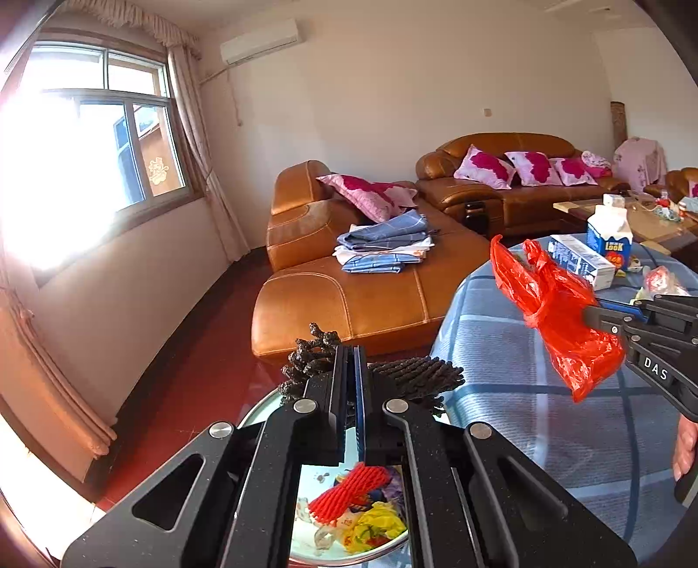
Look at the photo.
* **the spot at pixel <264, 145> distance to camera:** 2.19 m.
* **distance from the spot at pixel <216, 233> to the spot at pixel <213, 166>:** 0.71 m.
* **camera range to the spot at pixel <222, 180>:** 2.29 m.
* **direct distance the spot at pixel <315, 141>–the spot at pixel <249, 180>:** 0.73 m.
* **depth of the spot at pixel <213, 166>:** 2.22 m.
